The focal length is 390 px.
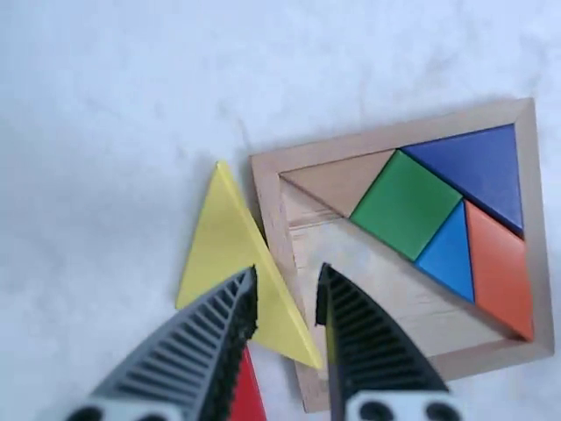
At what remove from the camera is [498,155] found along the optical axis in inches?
6.42

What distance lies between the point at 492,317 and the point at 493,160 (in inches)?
2.88

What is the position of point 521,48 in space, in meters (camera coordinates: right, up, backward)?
(0.100, 0.067, -0.164)

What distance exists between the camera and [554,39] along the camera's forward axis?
0.16 meters

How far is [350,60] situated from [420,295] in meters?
0.11

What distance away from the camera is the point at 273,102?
0.539 feet

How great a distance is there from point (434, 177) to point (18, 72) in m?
0.17

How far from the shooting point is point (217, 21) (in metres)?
0.16

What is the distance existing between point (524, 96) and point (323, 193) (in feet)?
0.31

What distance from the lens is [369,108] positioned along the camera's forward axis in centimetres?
16.6

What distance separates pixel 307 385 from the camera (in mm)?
182

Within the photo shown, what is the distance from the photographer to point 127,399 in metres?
0.08

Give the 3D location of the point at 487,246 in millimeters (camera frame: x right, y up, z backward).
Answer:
(88, -14, -168)

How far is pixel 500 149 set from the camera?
163 mm

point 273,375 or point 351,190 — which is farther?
point 273,375
